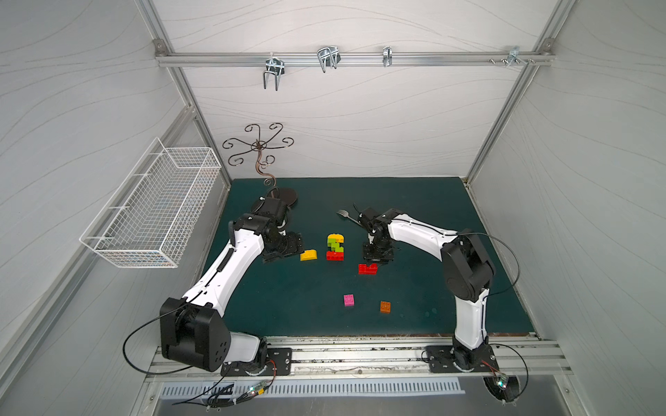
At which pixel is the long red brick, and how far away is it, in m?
(365, 269), 0.922 m
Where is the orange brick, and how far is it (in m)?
(385, 306), 0.841 m
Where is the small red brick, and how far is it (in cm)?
(332, 256), 95.9 cm
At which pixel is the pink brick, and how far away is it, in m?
(349, 300), 0.857 m
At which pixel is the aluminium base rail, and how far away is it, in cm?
(521, 357), 68.7 cm
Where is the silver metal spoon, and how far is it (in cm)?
(344, 213), 110.2 cm
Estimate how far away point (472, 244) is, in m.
0.538
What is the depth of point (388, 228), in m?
0.686
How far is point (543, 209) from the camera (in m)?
0.827
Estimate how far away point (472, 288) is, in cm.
51.7
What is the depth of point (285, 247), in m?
0.722
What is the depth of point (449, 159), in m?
1.190
